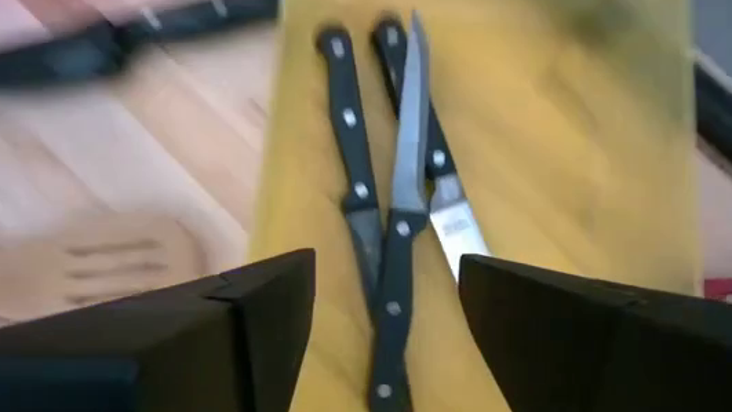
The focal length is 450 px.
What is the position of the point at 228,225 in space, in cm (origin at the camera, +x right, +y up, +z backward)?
(-7.4, -1.0, -24.0)

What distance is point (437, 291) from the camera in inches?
9.51

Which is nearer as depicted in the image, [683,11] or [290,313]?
[290,313]

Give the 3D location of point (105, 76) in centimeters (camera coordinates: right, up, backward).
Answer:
(-14.4, 7.2, -24.0)

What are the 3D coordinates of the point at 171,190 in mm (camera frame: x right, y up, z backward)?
(-106, 8, -240)

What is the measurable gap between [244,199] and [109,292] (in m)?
0.084

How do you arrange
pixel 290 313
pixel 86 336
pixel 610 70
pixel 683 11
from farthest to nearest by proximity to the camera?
pixel 610 70, pixel 683 11, pixel 290 313, pixel 86 336

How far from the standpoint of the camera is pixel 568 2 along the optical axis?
249 millimetres

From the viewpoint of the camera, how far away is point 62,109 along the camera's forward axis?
9.51 inches

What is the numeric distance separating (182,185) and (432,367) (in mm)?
164

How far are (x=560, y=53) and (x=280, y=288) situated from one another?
0.260m

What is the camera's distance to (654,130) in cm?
25.1

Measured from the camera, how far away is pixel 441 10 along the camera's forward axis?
271 mm

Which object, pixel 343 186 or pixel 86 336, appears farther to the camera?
pixel 343 186

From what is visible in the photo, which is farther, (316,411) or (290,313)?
(316,411)

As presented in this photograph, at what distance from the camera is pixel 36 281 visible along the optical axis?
22.6 cm

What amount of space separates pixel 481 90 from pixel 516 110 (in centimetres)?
2.4

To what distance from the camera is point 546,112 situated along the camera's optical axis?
26.8cm

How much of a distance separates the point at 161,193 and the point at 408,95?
141mm

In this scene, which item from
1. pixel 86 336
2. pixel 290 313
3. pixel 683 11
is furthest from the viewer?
pixel 683 11

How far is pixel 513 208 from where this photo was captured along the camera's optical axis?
10.08 inches

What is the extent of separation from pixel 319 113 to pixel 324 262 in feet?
0.276

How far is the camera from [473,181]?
25.6 cm
